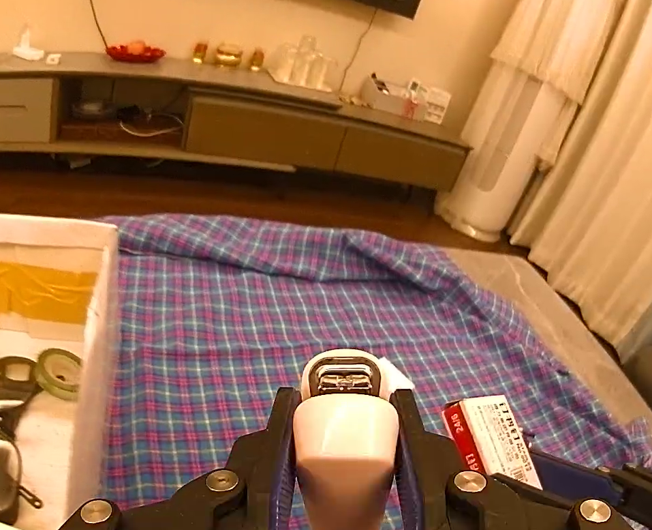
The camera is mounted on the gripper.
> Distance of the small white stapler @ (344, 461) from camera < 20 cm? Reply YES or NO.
YES
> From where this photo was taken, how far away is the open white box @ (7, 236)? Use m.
~0.247 m
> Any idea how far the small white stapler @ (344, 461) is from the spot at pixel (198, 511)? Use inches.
~1.3 in
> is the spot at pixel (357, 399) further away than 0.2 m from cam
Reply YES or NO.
NO
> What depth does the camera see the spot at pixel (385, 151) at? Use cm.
~161.9 cm
